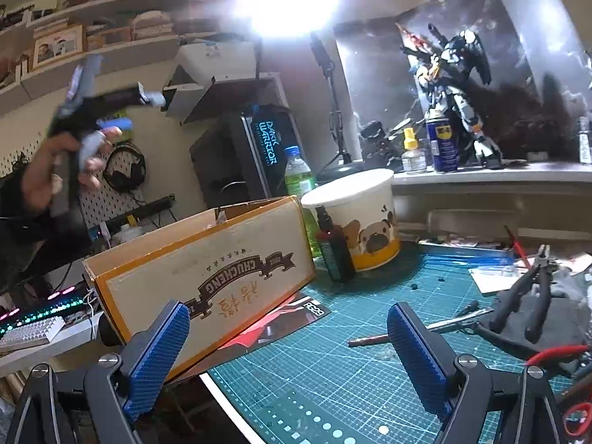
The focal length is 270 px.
Input: Actual length of the dark spray bottle seen at (335, 246), please.
Options: 8.7 centimeters | 13.4 centimeters | 5.7 centimeters | 20.4 centimeters
Output: 13.4 centimeters
Input: Compute the depth of the screwdriver in camera coordinates.
Options: 43.8 centimeters | 27.8 centimeters
Output: 27.8 centimeters
Input: Planning a pinch grasp on the dark spray bottle seen at (335, 246): how wide is it?
Options: 4.4 centimeters | 8.2 centimeters | 1.3 centimeters | 2.4 centimeters
Output: 4.4 centimeters
Input: Between the pug tub and the green bottle seen at (300, 176), which is at greater depth?
Options: the pug tub | the green bottle
Output: the green bottle
Input: Which is closer: the dark spray bottle seen at (335, 246), the green mat?
Options: the green mat | the dark spray bottle
Output: the green mat
